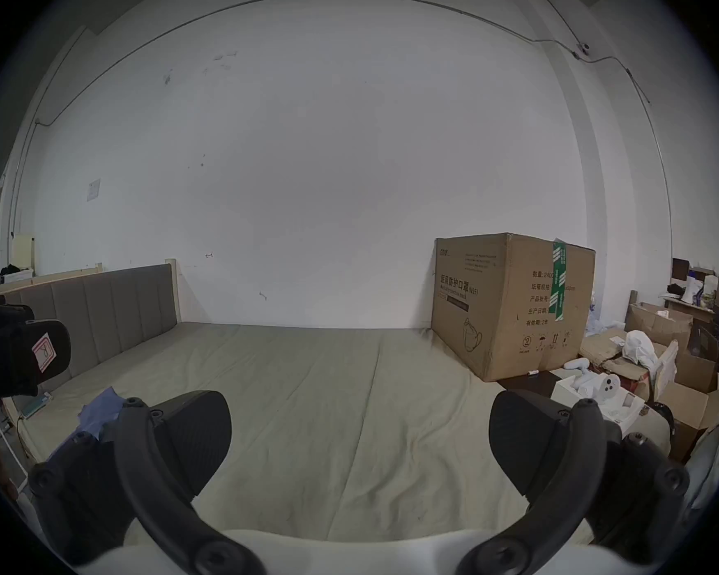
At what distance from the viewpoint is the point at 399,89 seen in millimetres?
1033

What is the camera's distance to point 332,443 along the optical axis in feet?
1.42

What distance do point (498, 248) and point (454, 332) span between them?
0.44 meters

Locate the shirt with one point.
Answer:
(100,409)

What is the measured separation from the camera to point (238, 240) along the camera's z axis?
1.13 m

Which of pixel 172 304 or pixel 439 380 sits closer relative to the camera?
pixel 439 380

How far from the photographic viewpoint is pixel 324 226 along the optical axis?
3.787 ft

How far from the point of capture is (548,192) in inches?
45.47

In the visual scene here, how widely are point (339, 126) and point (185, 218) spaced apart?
1030mm

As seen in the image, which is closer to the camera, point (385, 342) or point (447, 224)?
point (385, 342)

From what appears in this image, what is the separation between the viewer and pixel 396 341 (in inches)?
41.42

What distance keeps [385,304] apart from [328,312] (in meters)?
0.31

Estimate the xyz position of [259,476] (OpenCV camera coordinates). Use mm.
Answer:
(-186, 356, 317)

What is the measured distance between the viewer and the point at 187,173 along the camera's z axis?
103.5cm

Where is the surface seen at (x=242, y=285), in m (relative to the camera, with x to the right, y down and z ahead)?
(-0.635, -0.011, 1.167)

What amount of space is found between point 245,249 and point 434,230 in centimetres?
101.5

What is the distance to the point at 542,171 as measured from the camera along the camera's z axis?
1.13 meters
